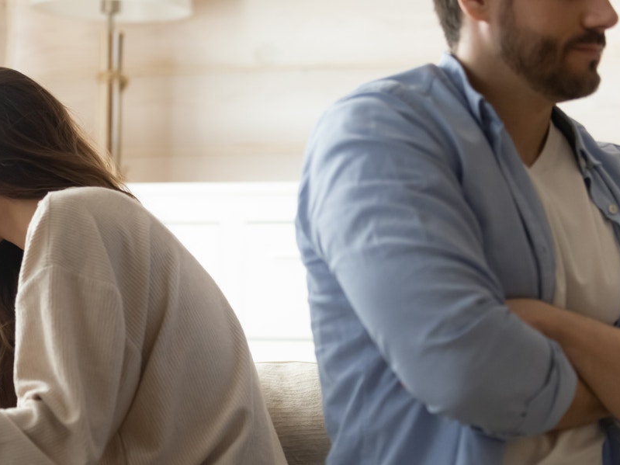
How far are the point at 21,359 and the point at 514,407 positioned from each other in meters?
0.49

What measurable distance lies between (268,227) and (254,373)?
1.39 meters

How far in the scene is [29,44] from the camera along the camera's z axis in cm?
347

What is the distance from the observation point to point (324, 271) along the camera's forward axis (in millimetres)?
1141

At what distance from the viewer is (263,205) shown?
106 inches

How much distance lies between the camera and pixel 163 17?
10.3 feet

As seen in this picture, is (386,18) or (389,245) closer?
(389,245)

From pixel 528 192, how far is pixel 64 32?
8.53 ft

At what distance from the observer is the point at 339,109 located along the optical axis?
1131 mm

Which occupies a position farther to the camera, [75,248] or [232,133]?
[232,133]

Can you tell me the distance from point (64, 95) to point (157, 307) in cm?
243

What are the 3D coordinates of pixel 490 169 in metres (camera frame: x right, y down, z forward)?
(0.19, -0.07, 1.13)

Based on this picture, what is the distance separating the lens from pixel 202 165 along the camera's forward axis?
3372mm

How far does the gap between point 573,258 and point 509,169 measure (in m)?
0.12

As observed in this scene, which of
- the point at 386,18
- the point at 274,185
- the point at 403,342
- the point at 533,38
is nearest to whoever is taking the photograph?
the point at 403,342

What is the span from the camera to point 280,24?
3292 mm

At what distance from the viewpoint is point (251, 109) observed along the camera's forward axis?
10.9ft

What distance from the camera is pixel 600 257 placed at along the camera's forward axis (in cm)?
120

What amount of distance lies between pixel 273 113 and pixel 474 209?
224 cm

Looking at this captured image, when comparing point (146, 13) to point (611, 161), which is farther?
point (146, 13)

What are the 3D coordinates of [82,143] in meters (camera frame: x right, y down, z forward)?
(-0.33, -0.13, 1.51)

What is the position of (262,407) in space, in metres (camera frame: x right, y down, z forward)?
(-0.06, 0.21, 1.30)

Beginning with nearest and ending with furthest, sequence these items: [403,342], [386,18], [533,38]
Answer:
[403,342], [533,38], [386,18]
